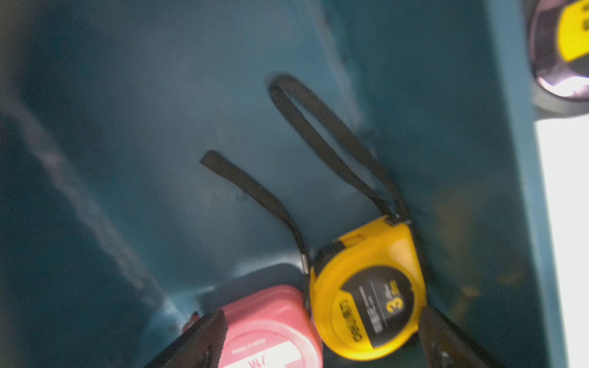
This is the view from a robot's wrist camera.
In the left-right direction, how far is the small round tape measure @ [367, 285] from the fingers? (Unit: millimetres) 30mm to the right, roughly.
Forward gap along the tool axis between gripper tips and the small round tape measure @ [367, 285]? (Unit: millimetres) The small round tape measure @ [367, 285] is 9mm ahead.
